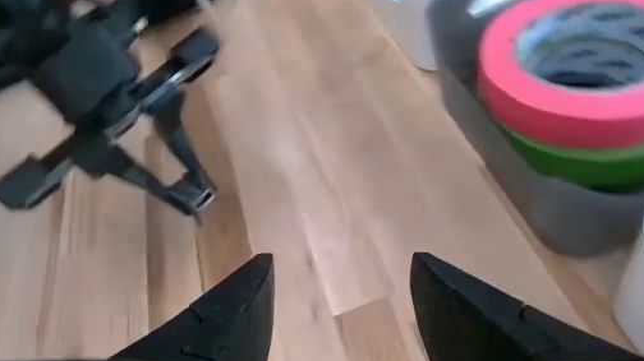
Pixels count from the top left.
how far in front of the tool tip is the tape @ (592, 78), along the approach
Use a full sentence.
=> The forward distance from the fingertips along the gripper's pointing direction to the tape @ (592, 78) is 20.3 centimeters.
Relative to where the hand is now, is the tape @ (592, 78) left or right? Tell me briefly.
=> The tape @ (592, 78) lies to the gripper's right.
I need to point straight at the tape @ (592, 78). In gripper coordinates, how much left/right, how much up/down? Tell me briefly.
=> Move 18.8 centimeters to the right and 3.4 centimeters up.
